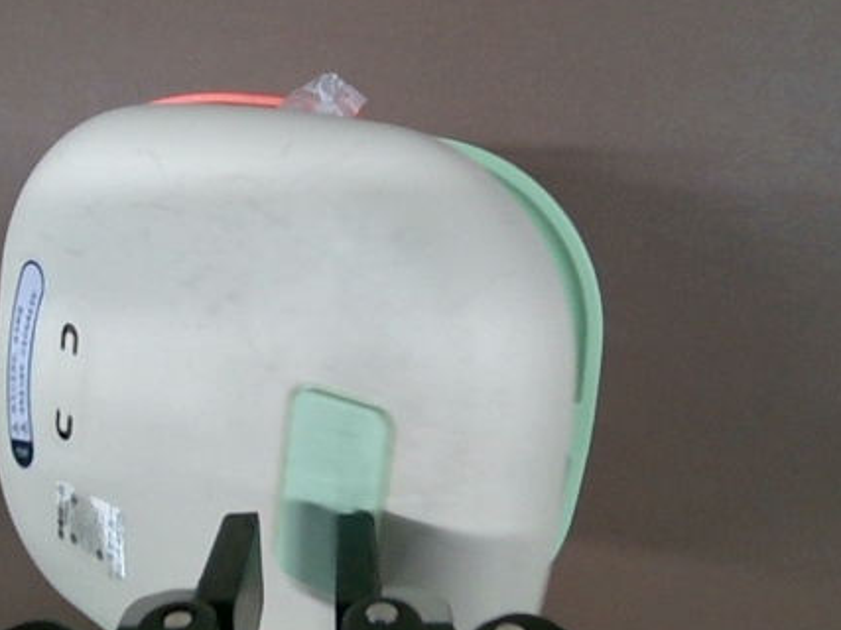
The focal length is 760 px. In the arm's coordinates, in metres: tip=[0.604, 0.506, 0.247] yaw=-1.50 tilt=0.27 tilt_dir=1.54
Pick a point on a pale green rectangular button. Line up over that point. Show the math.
Pale green rectangular button: at (337, 481)
Where the gripper would land: (316, 519)
Offset right in the image ≈ 0.006 m
Offset up in the image ≈ 0.010 m
Image right, in the arm's axes = (cos(yaw), sin(yaw)) = (cos(-1.50), sin(-1.50)) = (0.071, -0.997)
Image up, in the arm's axes = (-sin(yaw), cos(yaw)) = (0.997, 0.071)
Move = offset right × image right + offset up × image up = 0.006 × (0.071, -0.997) + 0.010 × (0.997, 0.071) = (0.010, -0.005) m
Target = tip + move = (0.604, 0.506) + (0.010, -0.005) = (0.614, 0.501) m
Distance to move = √(0.010² + (-0.005)²) = 0.011 m
Lined up before moving (within 0.02 m)? 0.011 < 0.02, so yes
